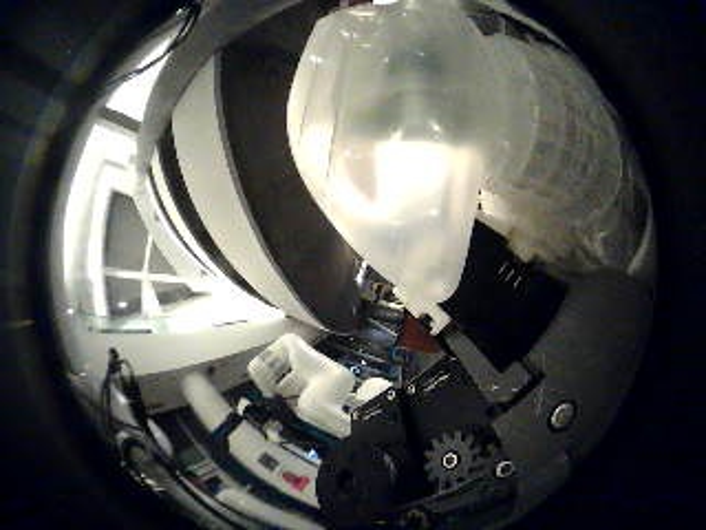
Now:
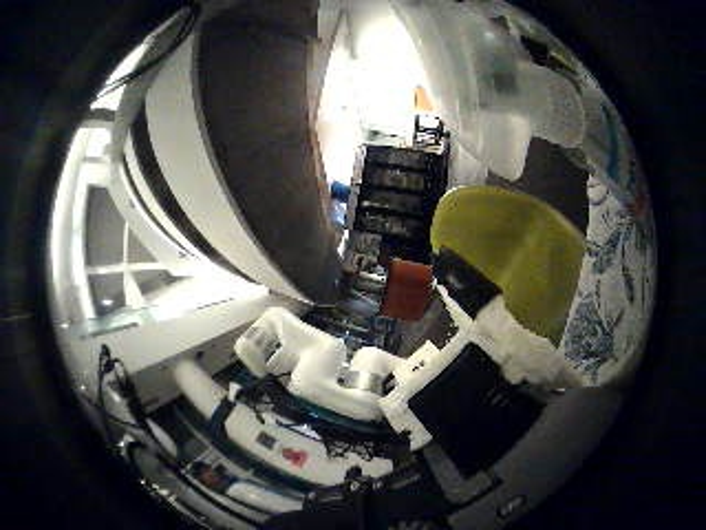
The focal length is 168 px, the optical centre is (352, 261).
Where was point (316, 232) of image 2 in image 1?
[335, 259]
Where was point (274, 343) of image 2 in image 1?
[286, 366]
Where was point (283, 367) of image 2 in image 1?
[292, 390]
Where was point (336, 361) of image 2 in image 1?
[343, 388]
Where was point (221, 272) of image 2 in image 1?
[240, 294]
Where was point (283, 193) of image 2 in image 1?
[304, 222]
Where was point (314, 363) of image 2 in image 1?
[323, 388]
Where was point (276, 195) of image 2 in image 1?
[298, 224]
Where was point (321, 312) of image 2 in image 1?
[337, 341]
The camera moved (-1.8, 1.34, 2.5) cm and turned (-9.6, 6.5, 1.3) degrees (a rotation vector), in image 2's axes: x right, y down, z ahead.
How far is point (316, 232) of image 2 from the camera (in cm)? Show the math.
Match in image 1: (335, 259)
Lens distortion: small
Corrected for the turn = (335, 259) rotated by (9.6, -6.5, -1.3) degrees = (315, 231)
Parallax in x = 315 - 316 = -1 px, too small to triangulate
Depth ≈ 296.2 cm
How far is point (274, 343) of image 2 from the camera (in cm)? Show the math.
Match in image 1: (286, 366)
Lens distortion: too large to triangulate
Depth ≈ 39.3 cm
